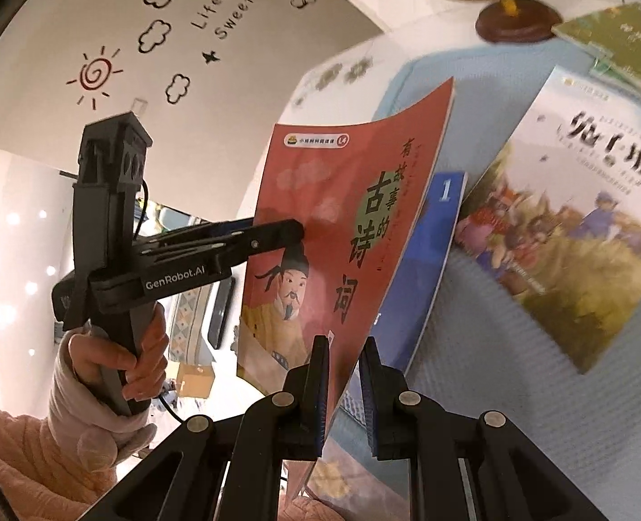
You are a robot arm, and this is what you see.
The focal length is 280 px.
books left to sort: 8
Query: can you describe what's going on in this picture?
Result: a black gripper is holding up a red book with chinese writing over a table with a light blue cloth, where more books are lying. on the left, a person in a pink fuzzy top is holding another black gripper device by its handle. behind them is a pale wall with little sun and cloud drawings on it.
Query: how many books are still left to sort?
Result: there are 8 books left to sort.
Query: i need the depth for point <334, 472>
Result: Relative to the camera, point <334, 472> sits at a depth of 21.9 cm.
Query: how much further back is point <185, 383> compared to the white illustrated book at pixel <574, 207>
Result: The depth of point <185, 383> minus the depth of the white illustrated book at pixel <574, 207> comes out to 189.2 cm.
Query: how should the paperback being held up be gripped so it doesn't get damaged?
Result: gently, without creasing the cover or pages
Query: At what distance from the camera does point <254, 353> appear?
Result: From the viewpoint of this photo, point <254, 353> is 21.4 cm away.
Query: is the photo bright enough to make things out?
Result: yes, it's well lit and most things are easy to see.
Query: Which has more distance from the camera: point <510, 240> or the blue book at pixel <430, 261>?
Result: Comparing the blue book at pixel <430, 261> with point <510, 240>, the object at greater depth is the blue book at pixel <430, 261>.
